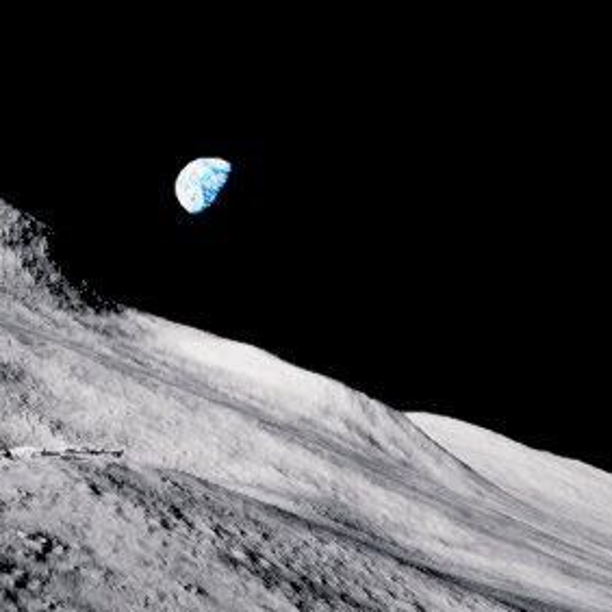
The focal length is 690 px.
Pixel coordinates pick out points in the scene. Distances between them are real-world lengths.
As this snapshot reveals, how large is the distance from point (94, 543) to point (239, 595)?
19.9 ft

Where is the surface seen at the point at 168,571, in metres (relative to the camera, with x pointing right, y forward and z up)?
(-5.31, 27.57, -10.93)

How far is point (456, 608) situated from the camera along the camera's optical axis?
123ft

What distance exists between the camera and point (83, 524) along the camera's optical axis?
30.6m

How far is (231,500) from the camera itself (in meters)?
48.3

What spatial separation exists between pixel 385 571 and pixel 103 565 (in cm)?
2107

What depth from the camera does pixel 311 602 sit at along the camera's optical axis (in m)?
29.5

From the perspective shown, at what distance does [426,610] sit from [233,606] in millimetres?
13761

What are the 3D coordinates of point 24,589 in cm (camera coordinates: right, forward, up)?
(-822, 2151, -882)

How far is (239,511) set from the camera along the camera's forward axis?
4535cm

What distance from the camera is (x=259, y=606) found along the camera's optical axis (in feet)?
87.5

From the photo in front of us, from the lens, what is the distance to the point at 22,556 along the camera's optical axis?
24320 mm

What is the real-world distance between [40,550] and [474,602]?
1081 inches

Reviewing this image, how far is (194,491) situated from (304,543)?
356 inches

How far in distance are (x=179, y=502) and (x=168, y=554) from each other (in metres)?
11.8

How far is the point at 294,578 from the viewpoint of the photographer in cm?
3269

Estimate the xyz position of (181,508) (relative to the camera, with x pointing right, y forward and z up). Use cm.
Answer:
(-684, 4005, -1215)

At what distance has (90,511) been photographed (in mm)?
33172
